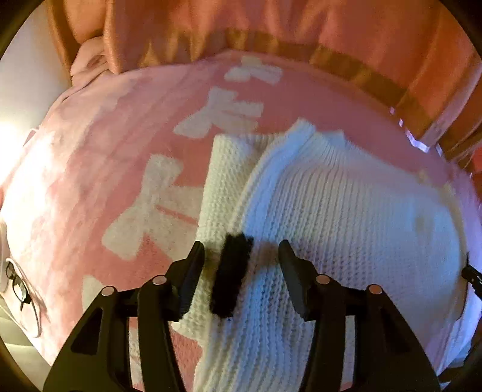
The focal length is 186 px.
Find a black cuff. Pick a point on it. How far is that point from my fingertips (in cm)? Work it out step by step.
Where the fingertips would meet: pixel (239, 246), depth ~ 13.1 cm
Black cuff: pixel (230, 274), depth ~ 10.5 cm
Forward = object depth - fingertip depth = 10.5 - 13.1 = -2.6 cm
Right of the fingertips ~ -0.5 cm
Down from the fingertips ~ 1.2 cm
Straight-line distance = sqrt(forward**2 + right**2 + down**2) = sqrt((-2.6)**2 + (-0.5)**2 + 1.2**2) = 2.9 cm
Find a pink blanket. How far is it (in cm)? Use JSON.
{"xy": [90, 181], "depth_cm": 16.7}
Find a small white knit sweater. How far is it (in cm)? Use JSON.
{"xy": [332, 211], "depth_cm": 13.8}
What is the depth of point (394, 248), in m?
0.127
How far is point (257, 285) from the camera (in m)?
0.106
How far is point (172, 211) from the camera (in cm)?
16.4
